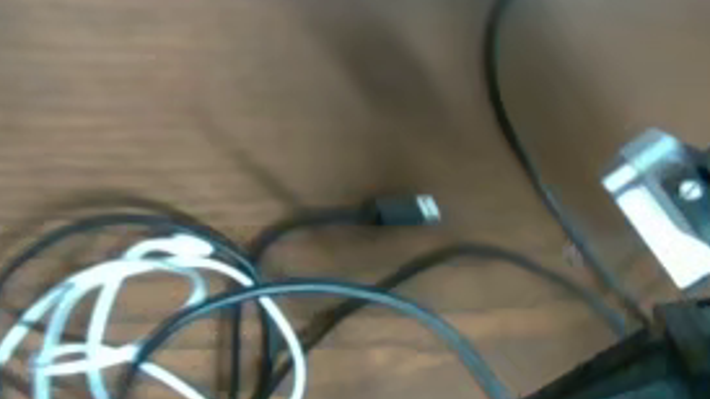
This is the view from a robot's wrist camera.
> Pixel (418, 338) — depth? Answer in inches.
16.6 in
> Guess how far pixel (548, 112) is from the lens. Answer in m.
0.523 m
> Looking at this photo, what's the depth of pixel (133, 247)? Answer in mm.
337 mm
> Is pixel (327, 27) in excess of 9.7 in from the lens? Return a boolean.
True
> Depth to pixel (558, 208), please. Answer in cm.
50.8 cm
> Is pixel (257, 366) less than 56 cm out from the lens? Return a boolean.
True
